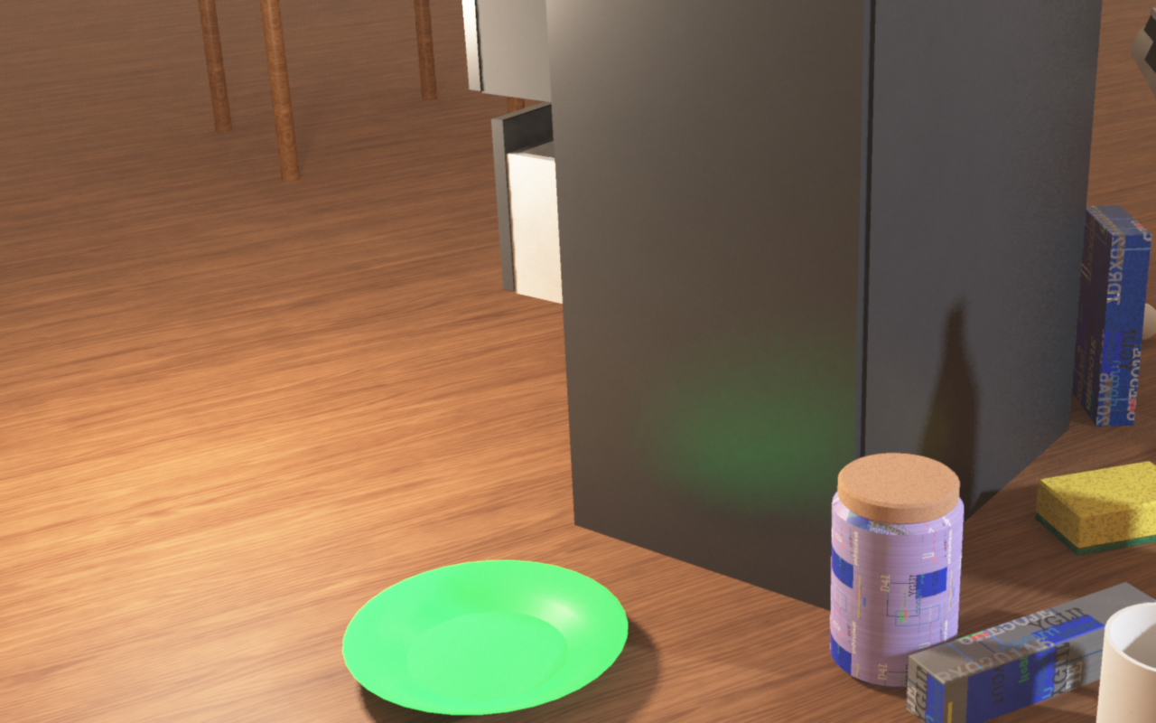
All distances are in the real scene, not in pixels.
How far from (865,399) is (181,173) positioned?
160.6 centimetres

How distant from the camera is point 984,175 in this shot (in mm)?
1184

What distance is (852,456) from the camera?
3.662 feet

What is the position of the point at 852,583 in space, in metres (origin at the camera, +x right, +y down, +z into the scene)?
(0.185, 0.149, 1.059)

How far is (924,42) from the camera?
1062 millimetres

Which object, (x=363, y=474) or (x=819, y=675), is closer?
(x=819, y=675)

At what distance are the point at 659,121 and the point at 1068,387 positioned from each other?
1.719 ft

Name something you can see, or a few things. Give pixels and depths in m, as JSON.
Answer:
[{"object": "plate", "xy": [485, 637], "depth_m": 1.156}, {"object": "sponge", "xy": [1100, 508], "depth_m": 1.227}]

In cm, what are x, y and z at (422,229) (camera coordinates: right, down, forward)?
(-21.0, -17.8, 211.5)

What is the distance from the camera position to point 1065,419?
4.700ft

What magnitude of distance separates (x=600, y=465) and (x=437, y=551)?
0.496ft

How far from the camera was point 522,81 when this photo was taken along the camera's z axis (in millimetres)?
1233

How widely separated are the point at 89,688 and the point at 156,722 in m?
0.075

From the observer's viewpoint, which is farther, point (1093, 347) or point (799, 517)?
point (1093, 347)

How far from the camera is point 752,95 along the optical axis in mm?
1069

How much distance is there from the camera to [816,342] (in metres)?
1.103

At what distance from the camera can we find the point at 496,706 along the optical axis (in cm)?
105.8

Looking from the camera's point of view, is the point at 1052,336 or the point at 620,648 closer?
the point at 620,648
